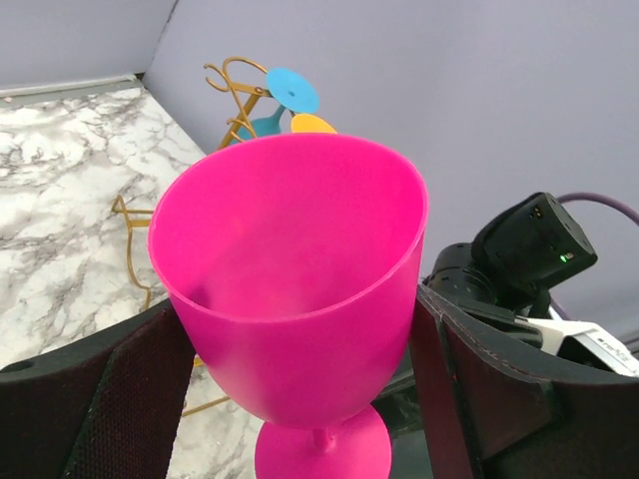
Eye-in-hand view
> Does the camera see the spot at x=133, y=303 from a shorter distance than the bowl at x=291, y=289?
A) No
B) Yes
A)
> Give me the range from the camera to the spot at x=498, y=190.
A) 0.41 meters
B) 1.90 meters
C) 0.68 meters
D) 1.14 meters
C)
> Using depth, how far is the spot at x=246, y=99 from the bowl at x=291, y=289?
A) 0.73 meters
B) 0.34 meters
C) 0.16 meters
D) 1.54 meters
A)
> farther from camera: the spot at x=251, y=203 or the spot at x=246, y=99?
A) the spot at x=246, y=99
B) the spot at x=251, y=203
A)
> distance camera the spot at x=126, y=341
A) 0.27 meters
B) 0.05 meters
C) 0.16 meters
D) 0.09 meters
D)
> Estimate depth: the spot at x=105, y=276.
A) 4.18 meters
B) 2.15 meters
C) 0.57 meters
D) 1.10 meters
C)
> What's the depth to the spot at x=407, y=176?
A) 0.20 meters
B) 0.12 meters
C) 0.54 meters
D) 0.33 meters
B)
